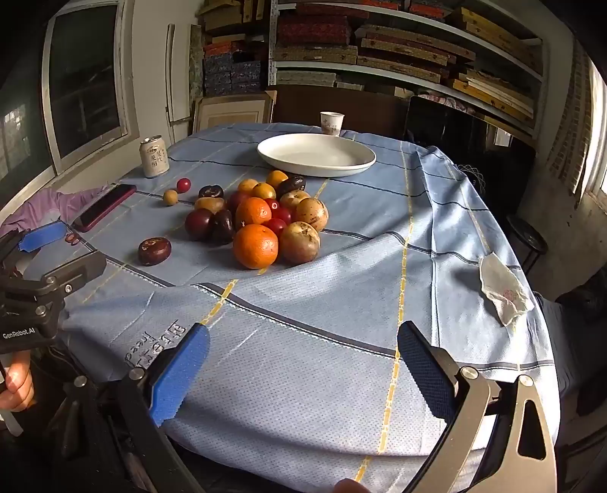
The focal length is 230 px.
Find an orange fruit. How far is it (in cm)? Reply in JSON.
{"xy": [256, 242], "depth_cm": 22.3}
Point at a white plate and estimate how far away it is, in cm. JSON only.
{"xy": [313, 154], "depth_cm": 51.4}
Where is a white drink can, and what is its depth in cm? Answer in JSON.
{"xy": [152, 149], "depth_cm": 39.1}
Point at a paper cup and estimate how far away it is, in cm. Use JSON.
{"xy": [332, 120], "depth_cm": 60.1}
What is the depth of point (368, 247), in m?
0.27
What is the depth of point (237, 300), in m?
0.20
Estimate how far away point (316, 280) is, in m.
0.23
